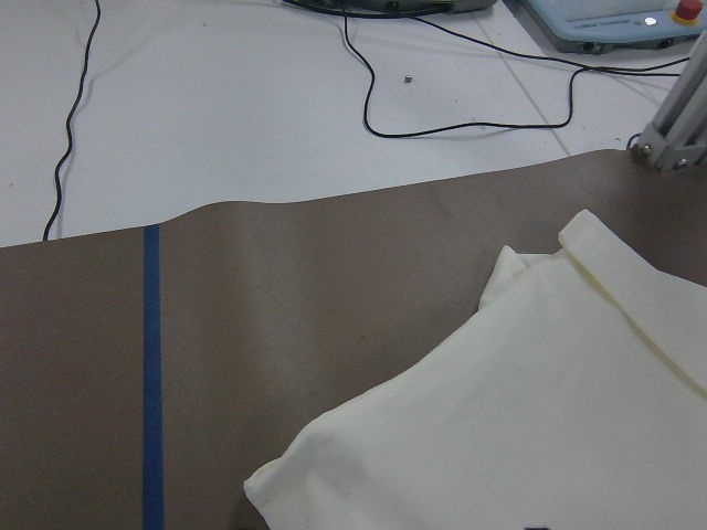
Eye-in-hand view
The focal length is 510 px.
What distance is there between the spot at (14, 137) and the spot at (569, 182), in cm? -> The distance is about 56.0cm.
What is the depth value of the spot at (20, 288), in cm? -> 31.8cm from the camera.
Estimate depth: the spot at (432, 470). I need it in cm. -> 25.8cm.
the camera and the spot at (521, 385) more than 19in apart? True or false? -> False.
